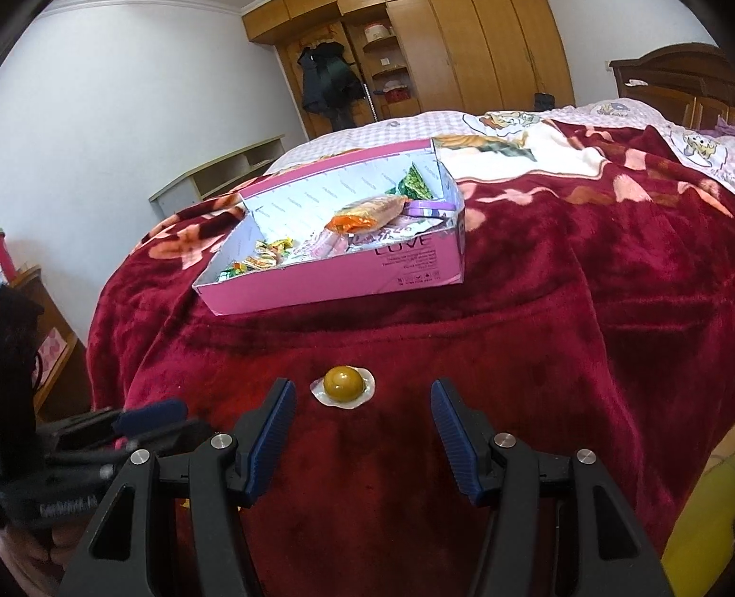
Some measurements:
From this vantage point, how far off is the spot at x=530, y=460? 6.3 cm
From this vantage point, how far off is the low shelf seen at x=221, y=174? 154.2 cm
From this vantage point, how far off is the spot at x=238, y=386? 23.4 cm
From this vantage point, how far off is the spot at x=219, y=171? 151.9 cm
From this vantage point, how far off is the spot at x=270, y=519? 12.7 cm
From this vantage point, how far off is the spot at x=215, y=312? 30.6 cm
